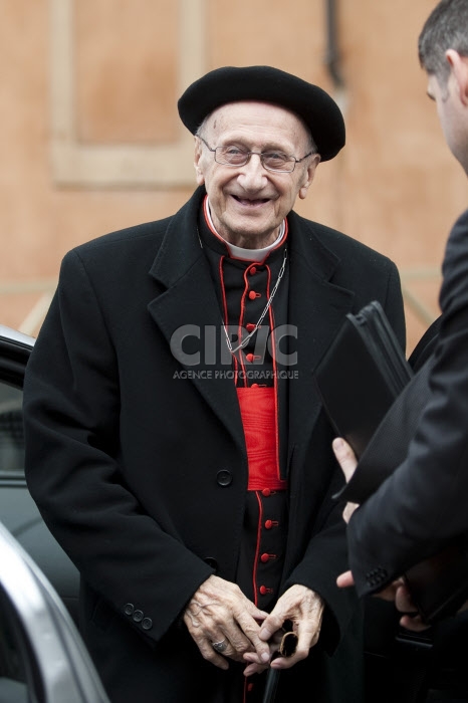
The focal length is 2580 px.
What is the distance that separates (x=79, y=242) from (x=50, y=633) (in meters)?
17.1

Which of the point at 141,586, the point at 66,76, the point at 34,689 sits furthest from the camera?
the point at 66,76

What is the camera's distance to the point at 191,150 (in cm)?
2052

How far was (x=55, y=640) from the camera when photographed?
4465mm

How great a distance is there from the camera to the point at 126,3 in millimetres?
20484

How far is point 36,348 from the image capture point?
592 centimetres

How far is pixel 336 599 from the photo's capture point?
18.7 feet

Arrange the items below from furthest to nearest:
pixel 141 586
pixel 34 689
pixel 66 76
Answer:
pixel 66 76
pixel 141 586
pixel 34 689

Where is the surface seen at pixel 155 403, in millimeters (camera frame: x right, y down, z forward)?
(-177, 116, 5777)

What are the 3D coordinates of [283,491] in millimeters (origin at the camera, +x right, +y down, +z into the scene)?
(113, 319, 5875)

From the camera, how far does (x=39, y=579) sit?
14.9 feet

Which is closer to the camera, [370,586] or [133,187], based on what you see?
[370,586]

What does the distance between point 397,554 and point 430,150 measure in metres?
16.8

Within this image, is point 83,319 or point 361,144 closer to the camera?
point 83,319

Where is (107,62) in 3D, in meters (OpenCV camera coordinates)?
(-1.01, -2.32, 20.72)

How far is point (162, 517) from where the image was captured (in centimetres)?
570

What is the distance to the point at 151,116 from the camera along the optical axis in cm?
2070

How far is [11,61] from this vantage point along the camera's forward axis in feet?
68.5

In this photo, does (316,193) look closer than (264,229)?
No

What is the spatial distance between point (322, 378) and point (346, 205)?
53.3 feet

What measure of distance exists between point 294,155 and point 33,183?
15.4 m

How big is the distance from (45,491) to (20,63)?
15.5m

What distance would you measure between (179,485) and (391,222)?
15562 millimetres
